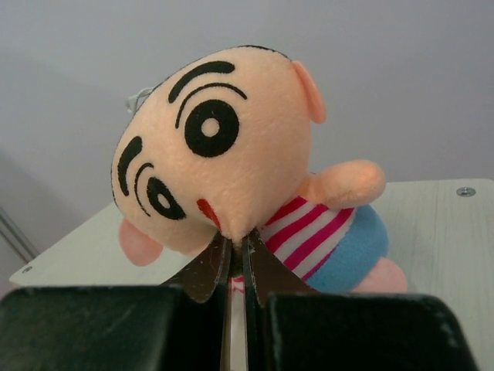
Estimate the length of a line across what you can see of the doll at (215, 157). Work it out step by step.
Real size ≈ 12.4 cm
Endpoints: (118, 144), (384, 182)
Apparent size = √((384 - 118)² + (182 - 144)²) = 269 px
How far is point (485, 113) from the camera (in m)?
0.393
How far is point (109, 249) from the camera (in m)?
0.355
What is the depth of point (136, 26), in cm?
45.3
